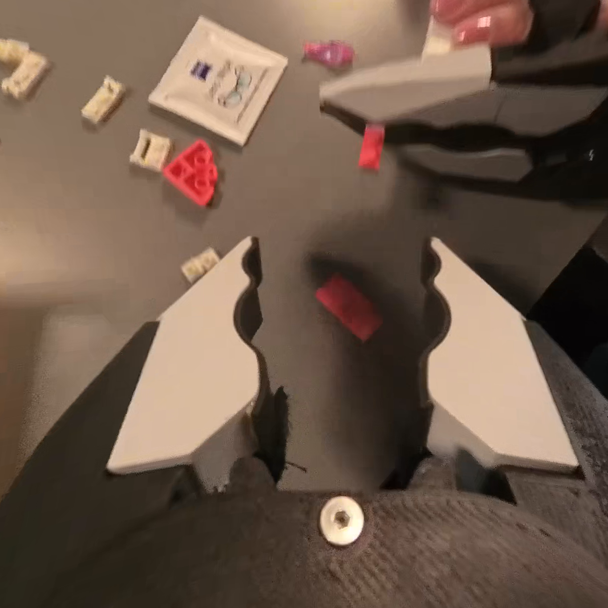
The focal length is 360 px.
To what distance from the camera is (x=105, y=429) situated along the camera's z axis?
0.073 m

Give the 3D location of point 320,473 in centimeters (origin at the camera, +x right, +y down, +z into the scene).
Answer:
(0.9, 7.8, 17.5)

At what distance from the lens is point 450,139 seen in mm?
147

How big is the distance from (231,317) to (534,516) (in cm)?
7.4

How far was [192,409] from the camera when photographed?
0.243ft

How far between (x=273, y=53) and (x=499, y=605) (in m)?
0.224

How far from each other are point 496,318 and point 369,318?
0.087 m

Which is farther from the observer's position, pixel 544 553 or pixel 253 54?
pixel 253 54

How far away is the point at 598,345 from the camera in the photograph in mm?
255

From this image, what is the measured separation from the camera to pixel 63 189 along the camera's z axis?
0.179m

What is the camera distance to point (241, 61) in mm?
183

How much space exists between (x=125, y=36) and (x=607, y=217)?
0.920 feet

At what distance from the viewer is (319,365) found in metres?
0.177

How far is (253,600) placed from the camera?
0.047m

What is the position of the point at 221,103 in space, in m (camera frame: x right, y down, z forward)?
(-0.041, -0.102, 0.181)

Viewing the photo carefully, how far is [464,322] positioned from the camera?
0.287ft

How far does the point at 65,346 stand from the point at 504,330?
7.07 inches

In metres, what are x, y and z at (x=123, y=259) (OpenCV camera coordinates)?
(-0.083, -0.022, 0.178)

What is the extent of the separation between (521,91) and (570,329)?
0.229 m
